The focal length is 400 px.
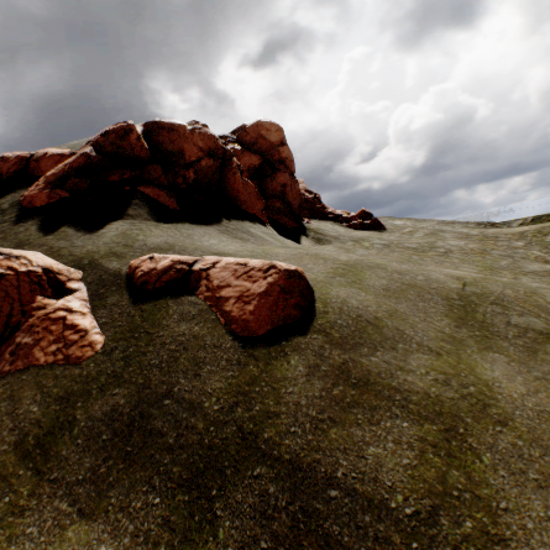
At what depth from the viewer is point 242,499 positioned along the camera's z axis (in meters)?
6.09

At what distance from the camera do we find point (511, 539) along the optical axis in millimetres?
5904

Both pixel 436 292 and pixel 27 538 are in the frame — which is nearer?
pixel 27 538

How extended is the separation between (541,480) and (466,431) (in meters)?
1.08

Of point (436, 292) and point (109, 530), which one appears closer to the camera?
point (109, 530)

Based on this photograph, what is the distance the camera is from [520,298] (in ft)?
44.6

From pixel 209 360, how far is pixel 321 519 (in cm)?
348

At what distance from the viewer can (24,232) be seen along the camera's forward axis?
43.5 ft

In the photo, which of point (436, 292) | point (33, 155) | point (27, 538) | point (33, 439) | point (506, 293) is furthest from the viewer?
point (33, 155)

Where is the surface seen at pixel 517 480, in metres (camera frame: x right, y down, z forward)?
(3.59, 3.05, 6.74)

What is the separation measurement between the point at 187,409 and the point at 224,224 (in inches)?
403

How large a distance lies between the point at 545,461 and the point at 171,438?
19.9 feet

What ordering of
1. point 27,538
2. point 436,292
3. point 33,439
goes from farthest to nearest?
point 436,292
point 33,439
point 27,538

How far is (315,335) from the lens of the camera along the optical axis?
29.2 feet

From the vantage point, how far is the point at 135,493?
6264 millimetres

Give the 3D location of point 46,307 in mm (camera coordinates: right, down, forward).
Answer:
(-5782, 801, 9469)

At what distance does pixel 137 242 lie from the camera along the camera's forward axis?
12491 millimetres

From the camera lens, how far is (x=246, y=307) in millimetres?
9174

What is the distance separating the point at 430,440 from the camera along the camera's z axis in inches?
279

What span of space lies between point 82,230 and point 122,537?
1018 cm

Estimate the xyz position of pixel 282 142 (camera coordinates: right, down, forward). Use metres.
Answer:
(0.45, -9.88, 28.82)

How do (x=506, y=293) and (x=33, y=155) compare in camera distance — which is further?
(x=33, y=155)

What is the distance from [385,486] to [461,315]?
22.4 feet
